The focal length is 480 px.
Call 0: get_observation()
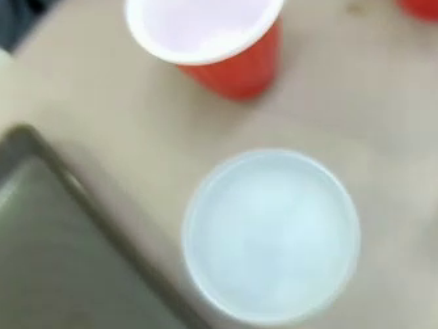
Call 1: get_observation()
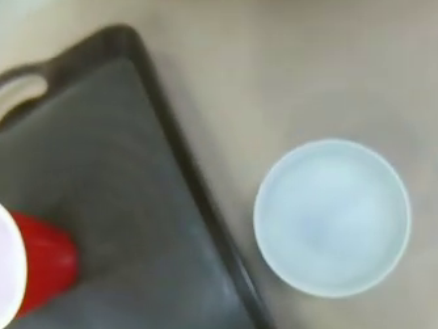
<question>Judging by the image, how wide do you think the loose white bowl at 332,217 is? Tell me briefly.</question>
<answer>I'd say 113 mm.</answer>
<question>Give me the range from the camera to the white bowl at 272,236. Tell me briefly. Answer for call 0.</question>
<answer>About 347 mm from the camera.</answer>
